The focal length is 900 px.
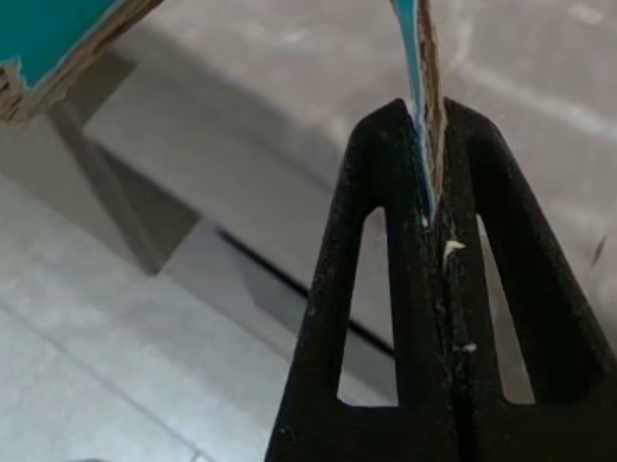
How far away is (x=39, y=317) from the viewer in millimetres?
1107

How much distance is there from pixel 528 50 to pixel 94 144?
1.734 feet

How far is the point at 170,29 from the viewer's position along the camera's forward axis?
255 millimetres

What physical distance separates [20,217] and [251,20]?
0.95 metres

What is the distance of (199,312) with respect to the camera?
3.634ft

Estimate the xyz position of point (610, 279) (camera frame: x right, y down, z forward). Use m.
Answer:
(0.078, 0.012, 0.231)

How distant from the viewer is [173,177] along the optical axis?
2.259 feet

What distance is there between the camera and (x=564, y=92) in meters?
0.25

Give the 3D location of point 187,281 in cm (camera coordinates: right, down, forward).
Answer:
(-14.1, 5.8, 108.1)

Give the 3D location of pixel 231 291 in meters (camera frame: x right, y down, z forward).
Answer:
(-0.088, 0.069, 1.072)

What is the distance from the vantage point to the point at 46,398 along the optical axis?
1078mm

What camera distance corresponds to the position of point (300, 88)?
24.9 centimetres

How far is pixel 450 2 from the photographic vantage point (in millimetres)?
258

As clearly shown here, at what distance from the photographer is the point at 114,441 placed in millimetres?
1064
